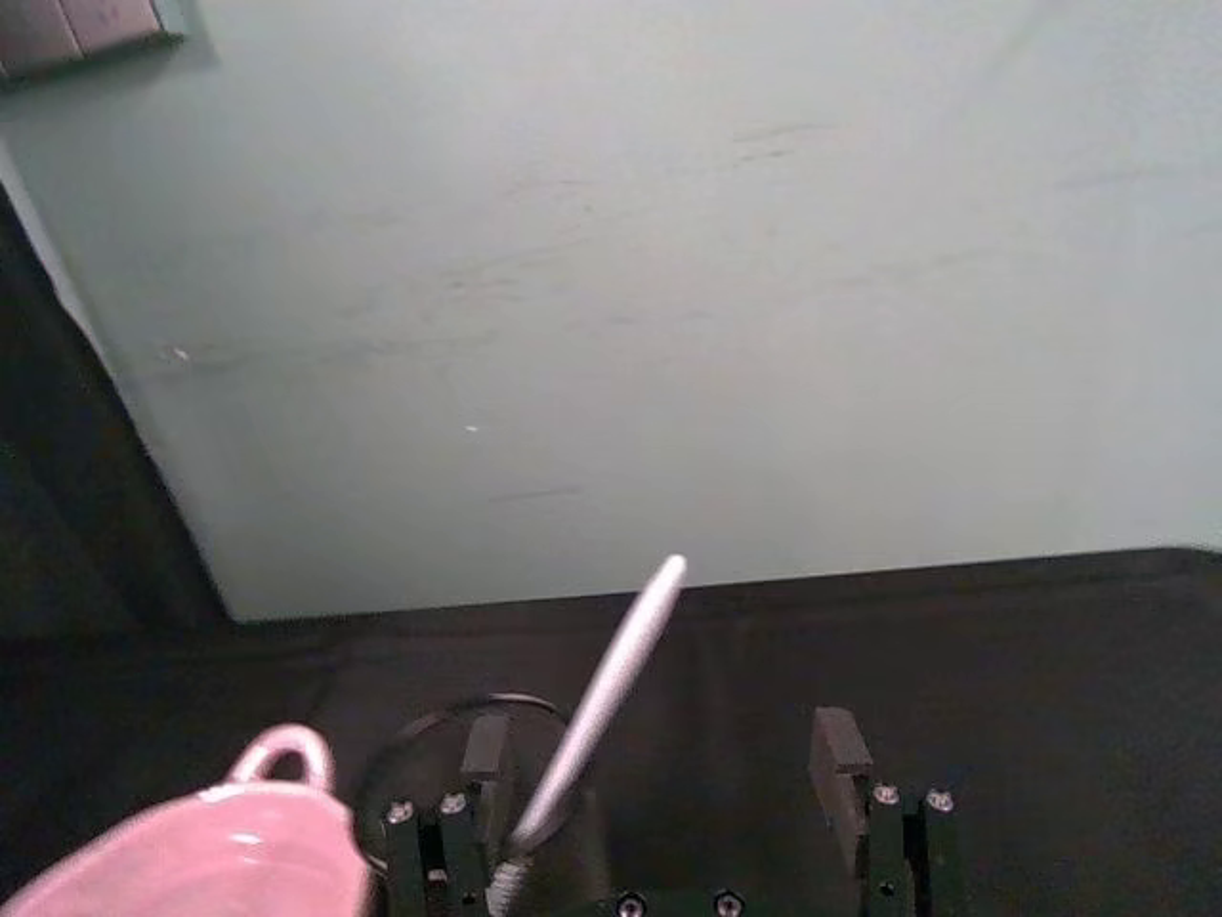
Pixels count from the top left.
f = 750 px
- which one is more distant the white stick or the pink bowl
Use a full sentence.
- Between the white stick and the pink bowl, the object deeper in the scene is the pink bowl.
